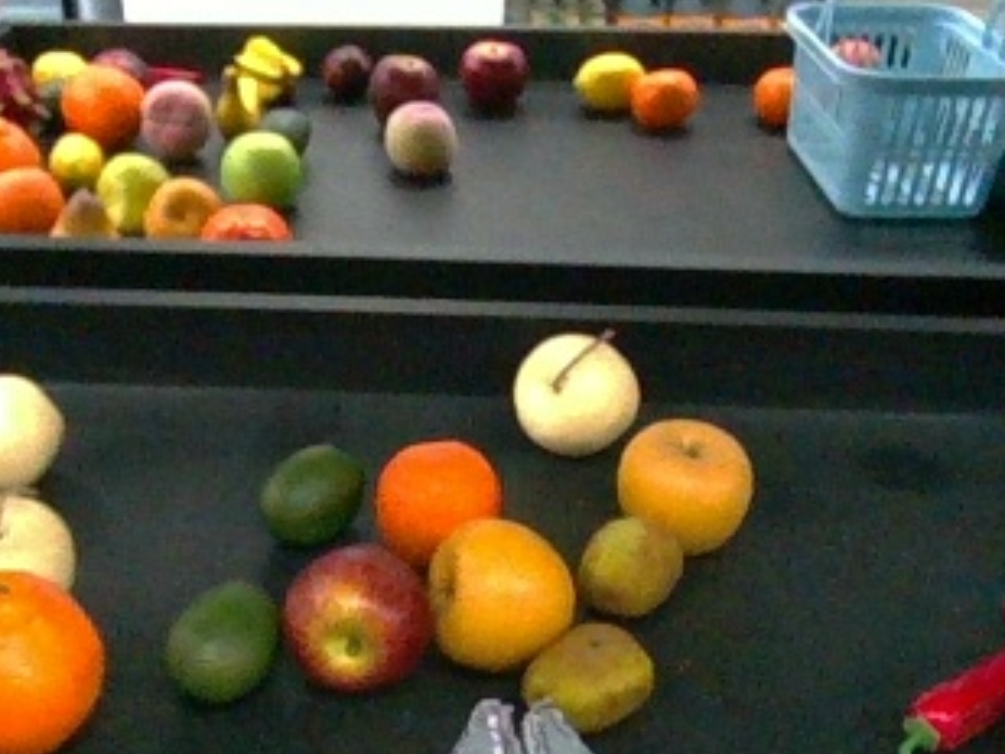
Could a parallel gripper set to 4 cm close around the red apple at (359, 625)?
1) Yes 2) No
2)
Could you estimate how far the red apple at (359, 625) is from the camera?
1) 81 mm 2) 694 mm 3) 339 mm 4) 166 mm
2)
